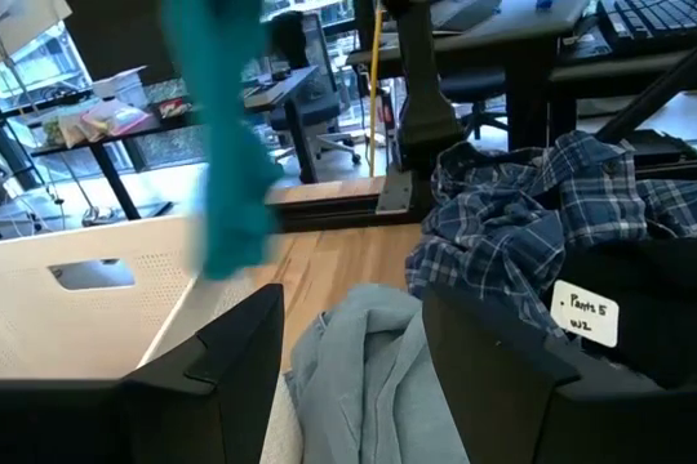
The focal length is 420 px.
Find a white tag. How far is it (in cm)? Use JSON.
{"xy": [585, 313], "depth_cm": 30.5}
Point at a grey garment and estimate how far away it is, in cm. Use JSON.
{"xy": [367, 395], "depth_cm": 29.7}
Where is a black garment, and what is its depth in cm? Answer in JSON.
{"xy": [655, 275], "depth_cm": 35.3}
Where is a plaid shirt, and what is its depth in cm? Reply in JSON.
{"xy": [496, 239], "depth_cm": 31.9}
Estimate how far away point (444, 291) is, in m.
0.097
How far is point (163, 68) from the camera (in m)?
3.363
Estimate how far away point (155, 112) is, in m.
2.237
